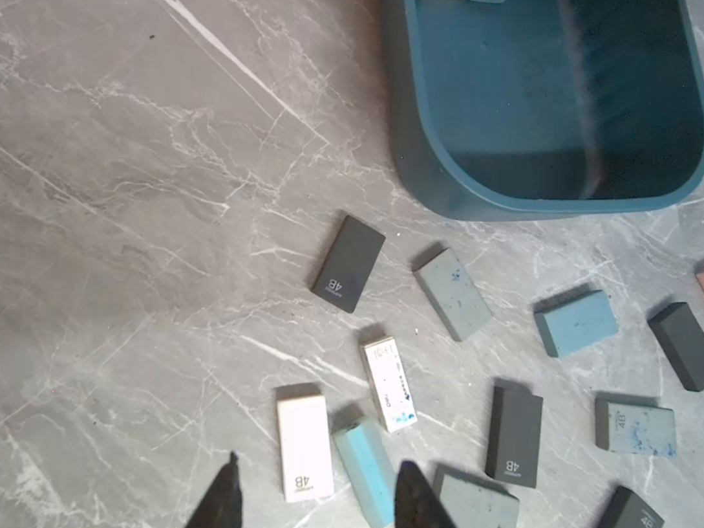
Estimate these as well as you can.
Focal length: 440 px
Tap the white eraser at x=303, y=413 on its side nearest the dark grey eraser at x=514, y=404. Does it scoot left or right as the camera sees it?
left
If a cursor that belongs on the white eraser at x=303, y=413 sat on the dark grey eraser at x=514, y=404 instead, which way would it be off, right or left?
right
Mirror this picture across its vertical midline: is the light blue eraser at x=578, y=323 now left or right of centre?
left
